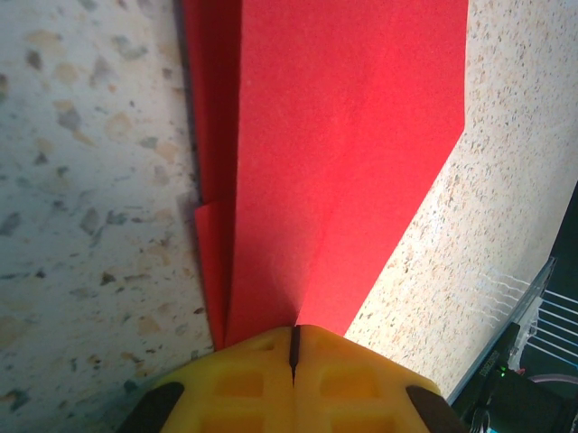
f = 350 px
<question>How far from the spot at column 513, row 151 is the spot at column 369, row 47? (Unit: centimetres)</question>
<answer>16.2 cm or so.</answer>
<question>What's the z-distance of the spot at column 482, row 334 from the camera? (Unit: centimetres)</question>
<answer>It's 31.0 cm away.</answer>
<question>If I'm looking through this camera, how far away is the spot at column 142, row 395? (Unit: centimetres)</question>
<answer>That's 6.6 cm.</answer>
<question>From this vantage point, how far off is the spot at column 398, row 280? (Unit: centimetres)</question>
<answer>13.6 cm.</answer>
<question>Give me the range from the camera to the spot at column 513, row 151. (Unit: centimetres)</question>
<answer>About 19.6 cm from the camera.</answer>
